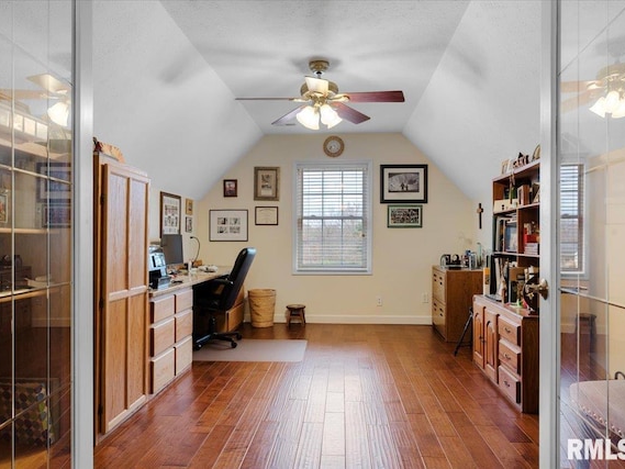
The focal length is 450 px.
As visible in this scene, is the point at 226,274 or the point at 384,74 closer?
the point at 384,74

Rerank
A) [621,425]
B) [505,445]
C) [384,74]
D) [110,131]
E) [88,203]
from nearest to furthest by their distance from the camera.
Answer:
[621,425], [88,203], [505,445], [110,131], [384,74]

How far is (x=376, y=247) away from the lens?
20.0ft

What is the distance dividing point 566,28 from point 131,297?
2643 mm

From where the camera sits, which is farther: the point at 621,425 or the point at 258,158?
the point at 258,158

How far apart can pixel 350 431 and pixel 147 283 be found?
1663mm

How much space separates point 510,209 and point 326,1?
2.12 m

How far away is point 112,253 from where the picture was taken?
8.56ft

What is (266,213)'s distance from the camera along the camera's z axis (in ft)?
20.2

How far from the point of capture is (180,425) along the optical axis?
9.01 ft

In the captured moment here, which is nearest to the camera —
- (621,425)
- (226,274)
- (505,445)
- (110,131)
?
(621,425)

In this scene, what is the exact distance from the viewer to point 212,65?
3.66m

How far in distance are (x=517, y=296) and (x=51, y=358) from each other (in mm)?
3090

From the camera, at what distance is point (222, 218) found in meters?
6.18

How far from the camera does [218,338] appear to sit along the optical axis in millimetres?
4808

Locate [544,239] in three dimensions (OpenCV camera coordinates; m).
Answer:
(0.79, 0.02, 1.55)

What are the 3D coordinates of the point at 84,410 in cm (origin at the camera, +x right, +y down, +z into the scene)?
(-73, 56, 142)

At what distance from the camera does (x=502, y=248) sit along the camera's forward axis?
12.7 feet

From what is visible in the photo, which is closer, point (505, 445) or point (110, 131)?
point (505, 445)

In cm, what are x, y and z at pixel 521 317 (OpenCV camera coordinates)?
(140, 56, 303)

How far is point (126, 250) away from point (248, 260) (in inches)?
76.1

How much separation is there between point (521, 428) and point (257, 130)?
14.4 feet

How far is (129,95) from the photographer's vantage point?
10.2ft
